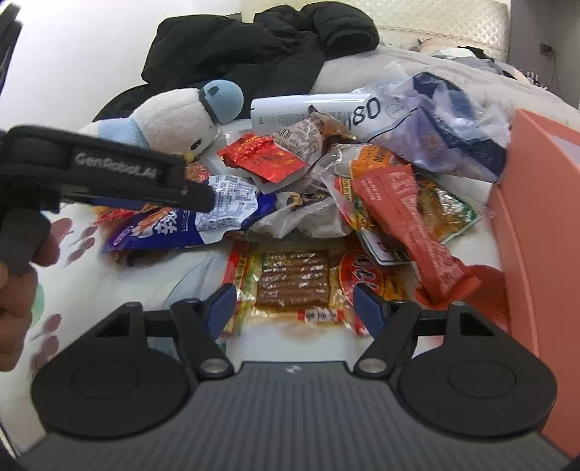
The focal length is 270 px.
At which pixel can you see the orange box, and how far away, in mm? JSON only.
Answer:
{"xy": [522, 225], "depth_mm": 157}

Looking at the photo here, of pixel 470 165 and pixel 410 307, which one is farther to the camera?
pixel 470 165

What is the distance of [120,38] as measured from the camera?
0.980 m

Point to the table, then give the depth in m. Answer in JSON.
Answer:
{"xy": [91, 275], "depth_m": 0.207}

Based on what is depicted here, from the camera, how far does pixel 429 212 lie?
0.224 metres

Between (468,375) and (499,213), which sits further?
(499,213)

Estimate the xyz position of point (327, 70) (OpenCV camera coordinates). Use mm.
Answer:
(65, -306, 471)

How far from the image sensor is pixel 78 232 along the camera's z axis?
26.0cm

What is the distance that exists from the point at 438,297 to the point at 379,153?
0.541ft

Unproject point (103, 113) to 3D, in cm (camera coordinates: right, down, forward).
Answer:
(-48.6, -28.2, 51.5)

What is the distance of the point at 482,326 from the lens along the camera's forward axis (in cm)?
6.5

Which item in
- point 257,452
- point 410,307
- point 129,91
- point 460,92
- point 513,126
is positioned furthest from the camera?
point 129,91

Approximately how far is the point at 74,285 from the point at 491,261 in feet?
1.290

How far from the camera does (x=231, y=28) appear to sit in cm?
43.9

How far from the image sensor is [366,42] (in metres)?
0.467

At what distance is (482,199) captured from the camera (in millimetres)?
250

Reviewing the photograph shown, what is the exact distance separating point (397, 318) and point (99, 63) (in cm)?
157.6

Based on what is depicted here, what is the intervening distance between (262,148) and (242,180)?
0.169 ft

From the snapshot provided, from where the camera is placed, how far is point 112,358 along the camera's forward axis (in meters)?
0.050
